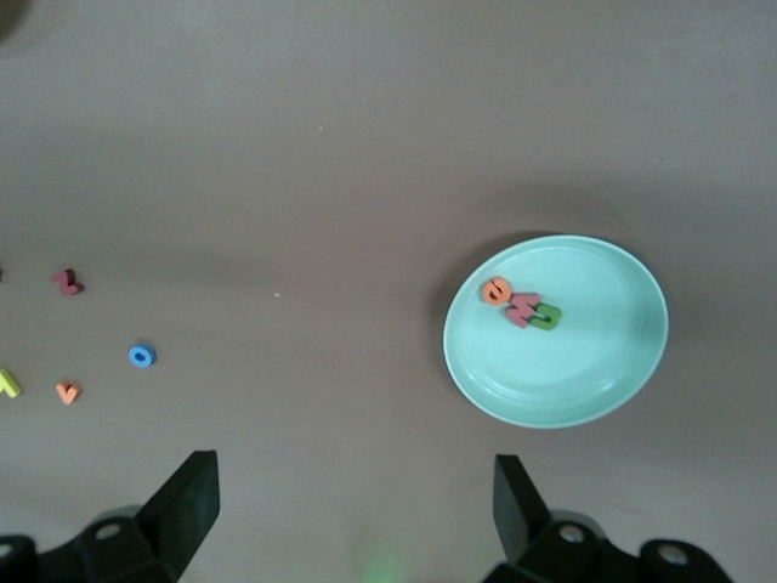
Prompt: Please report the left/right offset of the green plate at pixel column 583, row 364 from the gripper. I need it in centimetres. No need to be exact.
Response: Right by 20 cm.

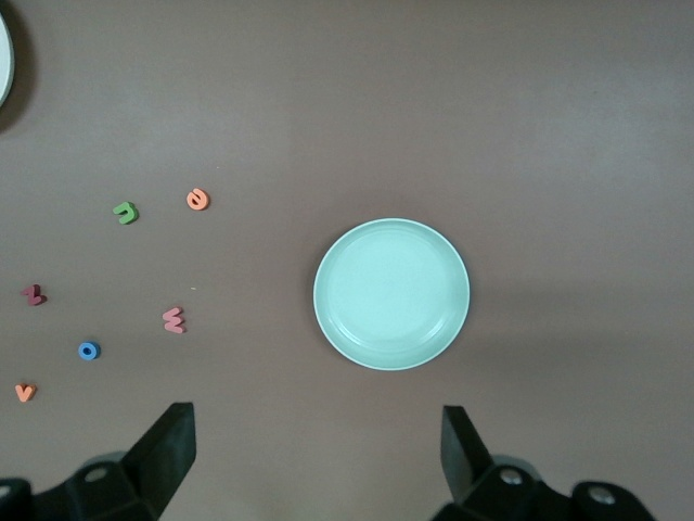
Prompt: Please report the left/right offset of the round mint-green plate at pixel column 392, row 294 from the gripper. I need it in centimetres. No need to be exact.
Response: Right by 7 cm.

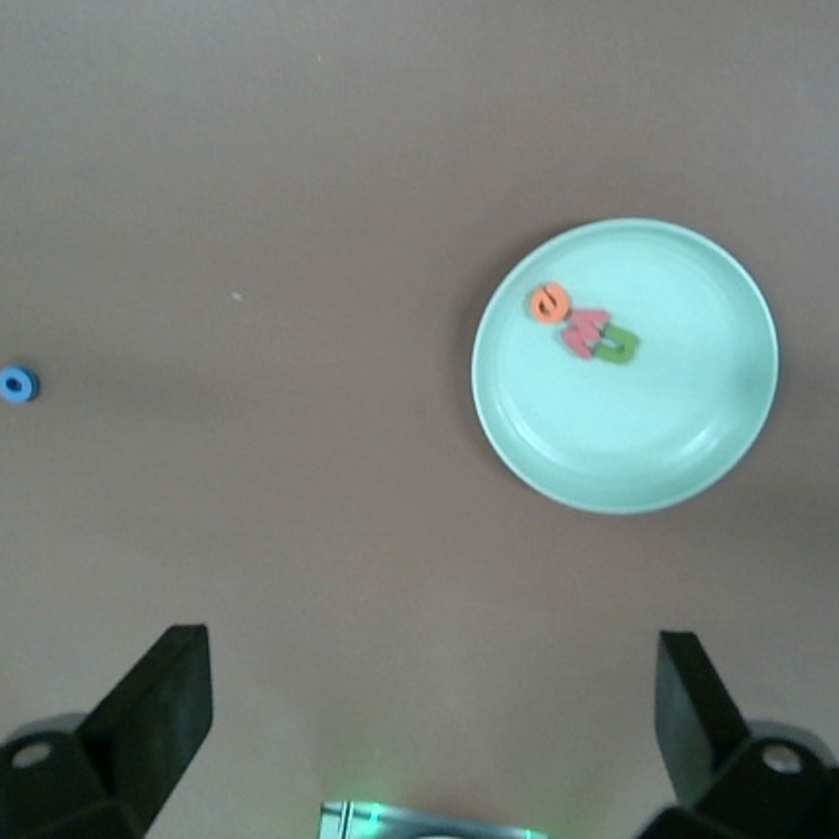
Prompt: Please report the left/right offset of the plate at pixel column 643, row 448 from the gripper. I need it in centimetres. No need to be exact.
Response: Right by 12 cm.

